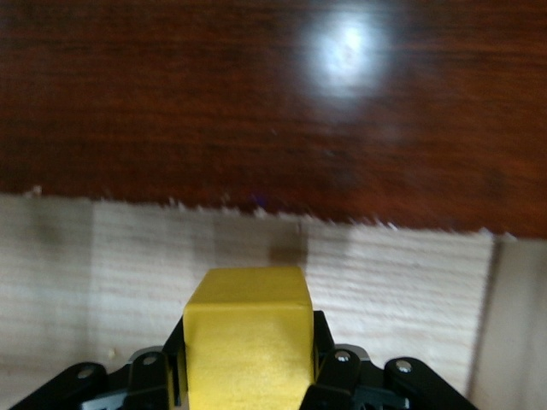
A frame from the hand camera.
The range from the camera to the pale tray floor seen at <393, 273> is 8 inches.
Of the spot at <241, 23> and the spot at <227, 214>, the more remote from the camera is the spot at <227, 214>.
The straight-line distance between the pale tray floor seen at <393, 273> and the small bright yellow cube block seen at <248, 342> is 4 inches.
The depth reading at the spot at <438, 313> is 8 inches.
